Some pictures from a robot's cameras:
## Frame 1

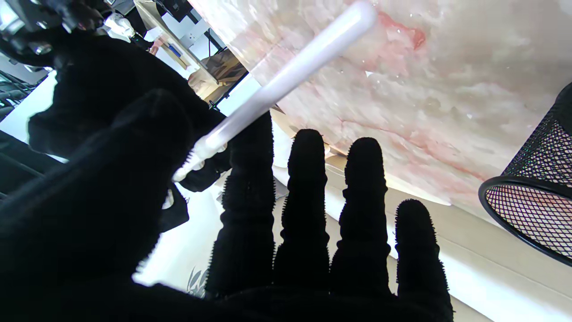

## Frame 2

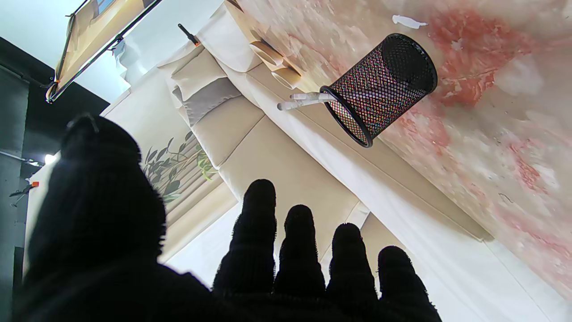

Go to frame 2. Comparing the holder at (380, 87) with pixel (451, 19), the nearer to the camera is pixel (451, 19).
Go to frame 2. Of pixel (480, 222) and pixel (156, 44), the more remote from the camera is pixel (156, 44).
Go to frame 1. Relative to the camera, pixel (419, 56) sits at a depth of 24 cm.
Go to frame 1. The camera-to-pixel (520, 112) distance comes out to 21 cm.
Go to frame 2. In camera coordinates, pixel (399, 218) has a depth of 49 cm.
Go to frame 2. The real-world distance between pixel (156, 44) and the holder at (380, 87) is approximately 266 cm.
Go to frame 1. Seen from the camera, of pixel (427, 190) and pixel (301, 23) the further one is pixel (427, 190).
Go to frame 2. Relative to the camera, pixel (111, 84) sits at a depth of 324 cm.
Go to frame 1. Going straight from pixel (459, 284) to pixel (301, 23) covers 46 cm.
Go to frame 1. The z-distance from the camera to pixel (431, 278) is 11 cm.
